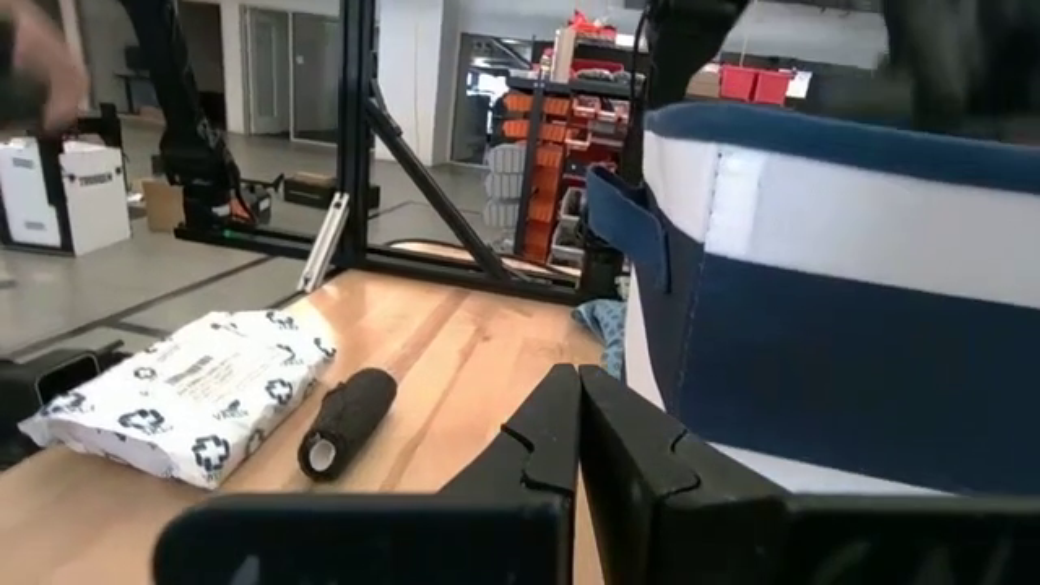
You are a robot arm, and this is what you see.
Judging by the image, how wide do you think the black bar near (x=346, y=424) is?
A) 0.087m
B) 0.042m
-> B)
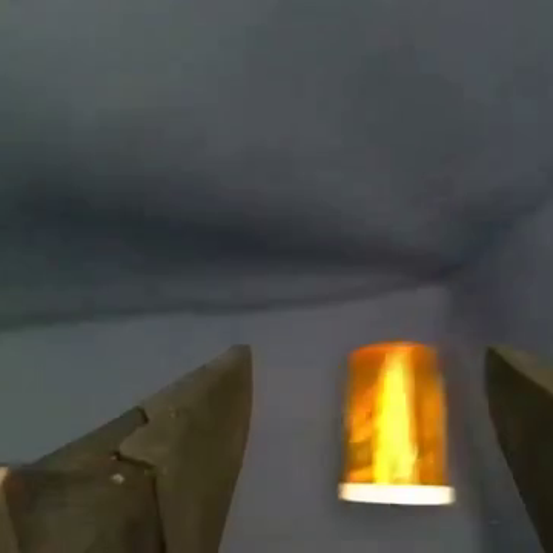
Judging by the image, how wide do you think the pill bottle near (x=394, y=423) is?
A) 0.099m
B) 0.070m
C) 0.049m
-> C)
